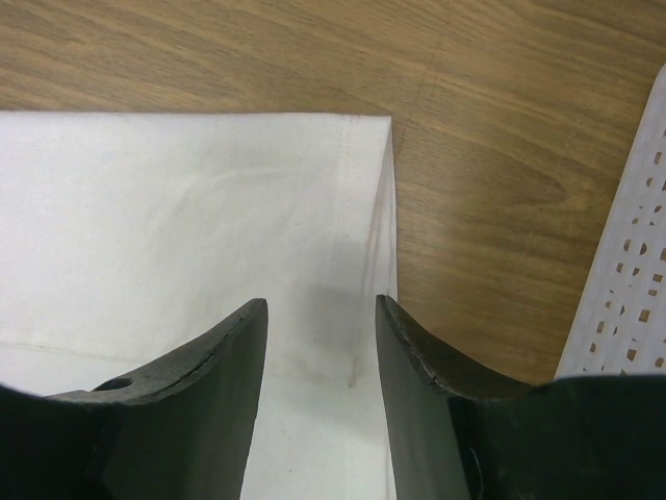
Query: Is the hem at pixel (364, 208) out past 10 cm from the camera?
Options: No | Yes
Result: Yes
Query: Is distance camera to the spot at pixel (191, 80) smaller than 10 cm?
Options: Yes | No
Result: No
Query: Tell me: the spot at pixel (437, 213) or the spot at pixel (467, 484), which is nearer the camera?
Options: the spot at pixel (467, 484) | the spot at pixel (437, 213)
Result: the spot at pixel (467, 484)
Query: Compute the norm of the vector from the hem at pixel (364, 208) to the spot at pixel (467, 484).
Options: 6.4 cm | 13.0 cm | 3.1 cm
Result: 13.0 cm
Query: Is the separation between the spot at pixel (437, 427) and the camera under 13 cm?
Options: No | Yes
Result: Yes
